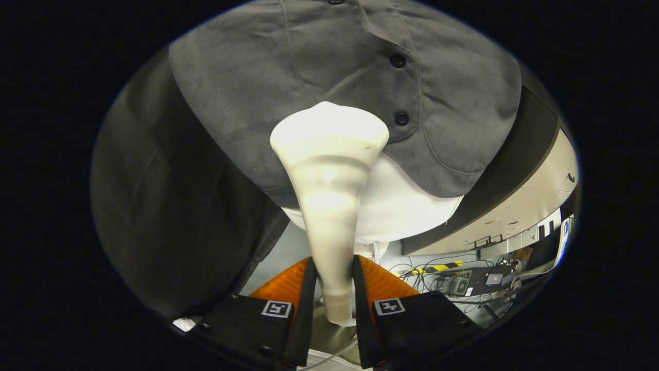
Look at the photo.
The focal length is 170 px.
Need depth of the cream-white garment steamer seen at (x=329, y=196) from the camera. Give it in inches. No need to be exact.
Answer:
5 in
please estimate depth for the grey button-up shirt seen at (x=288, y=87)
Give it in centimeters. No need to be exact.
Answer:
13 cm
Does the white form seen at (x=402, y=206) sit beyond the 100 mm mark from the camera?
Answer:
yes
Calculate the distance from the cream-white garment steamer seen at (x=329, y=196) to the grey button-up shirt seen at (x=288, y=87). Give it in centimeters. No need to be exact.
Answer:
12 cm
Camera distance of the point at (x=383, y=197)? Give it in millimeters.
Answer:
229 mm
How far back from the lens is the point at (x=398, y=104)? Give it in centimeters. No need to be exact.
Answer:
12 cm
